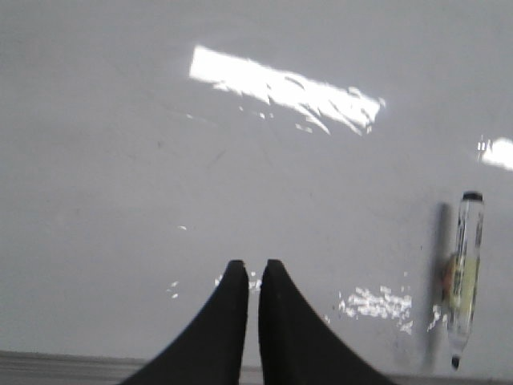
Prompt: If the hand keeps moving straight where it points, how far until the fingertips are level with the marker in mm? Tell me briefly.
Response: 168 mm or so.

Prompt: how much to nudge the hand left or right for the marker
[mm] Tell me briefly.
Response: It comes to 163 mm right.

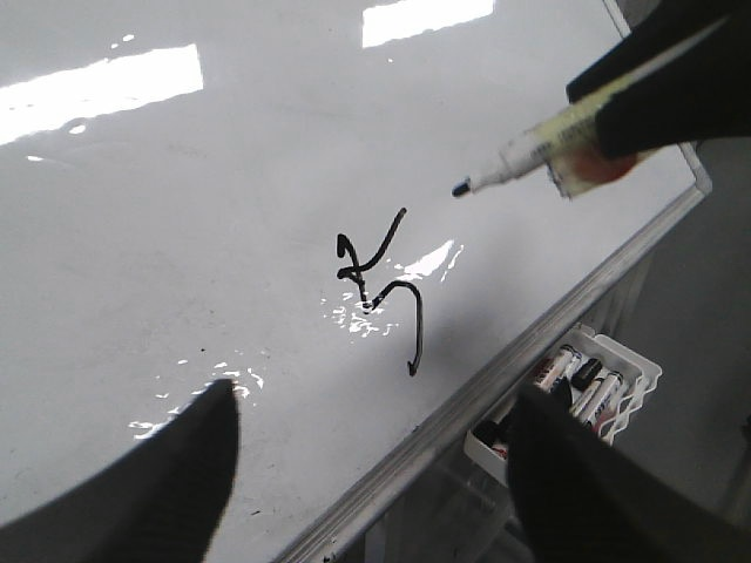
Prompt: If the hand keeps moving straight where it points, how far until the fingertips are level with the marker @ x=569, y=129 in mm? Tell me briefly.
Response: 131 mm or so.

Prompt: how much to nudge the hand left or right for the marker @ x=569, y=129
[mm] Tell me briefly.
Response: It comes to 77 mm right.

